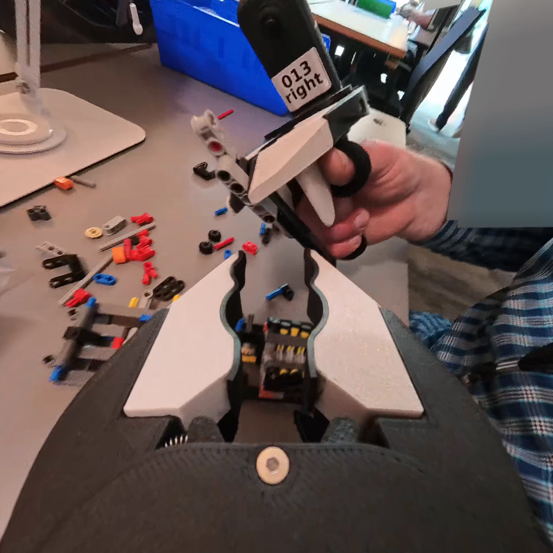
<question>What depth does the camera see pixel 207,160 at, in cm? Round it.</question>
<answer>36 centimetres</answer>
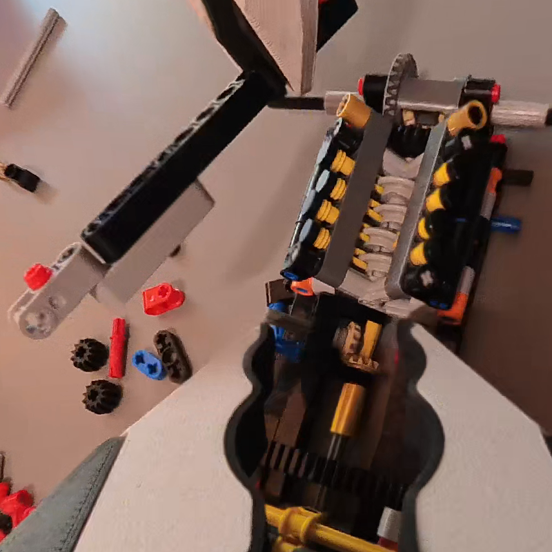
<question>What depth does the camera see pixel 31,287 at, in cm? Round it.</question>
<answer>12 centimetres</answer>
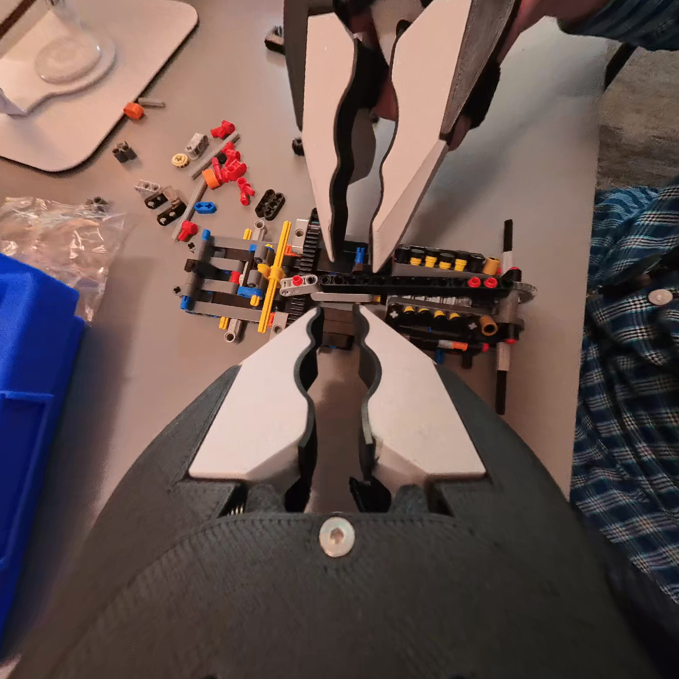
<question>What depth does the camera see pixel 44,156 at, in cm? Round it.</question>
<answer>24 centimetres</answer>
